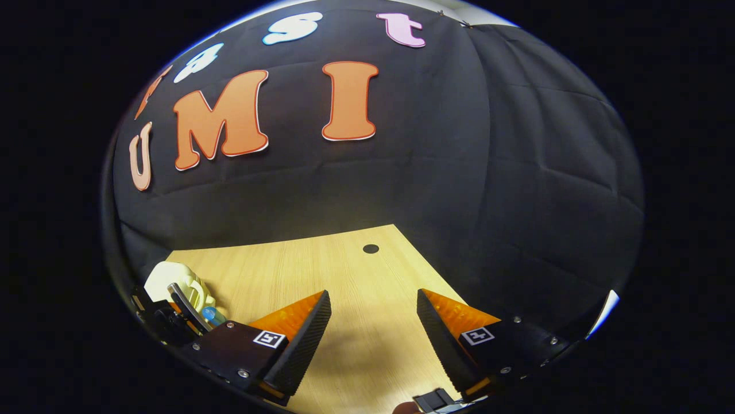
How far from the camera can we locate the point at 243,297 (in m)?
0.370

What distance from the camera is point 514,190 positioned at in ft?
1.579

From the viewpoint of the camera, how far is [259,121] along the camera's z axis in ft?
1.275

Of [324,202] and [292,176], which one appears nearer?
[292,176]

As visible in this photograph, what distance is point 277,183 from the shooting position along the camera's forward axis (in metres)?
0.513

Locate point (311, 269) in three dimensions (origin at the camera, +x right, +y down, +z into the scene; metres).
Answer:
(-0.168, 0.193, 0.503)

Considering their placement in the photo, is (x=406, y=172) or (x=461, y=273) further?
(x=461, y=273)

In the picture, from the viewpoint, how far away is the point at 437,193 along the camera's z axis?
0.723 meters

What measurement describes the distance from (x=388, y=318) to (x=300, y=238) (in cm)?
46.0

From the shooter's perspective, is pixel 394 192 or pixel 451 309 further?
pixel 394 192

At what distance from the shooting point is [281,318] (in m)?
0.093

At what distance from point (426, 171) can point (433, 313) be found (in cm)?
63.7

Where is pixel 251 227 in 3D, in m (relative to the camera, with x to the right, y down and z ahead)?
(-0.417, 0.062, 0.564)

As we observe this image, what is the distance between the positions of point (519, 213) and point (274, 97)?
34.11 inches

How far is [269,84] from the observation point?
0.332 meters

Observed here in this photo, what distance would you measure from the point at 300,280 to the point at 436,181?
62.7 cm

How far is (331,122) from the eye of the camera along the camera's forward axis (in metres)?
0.465
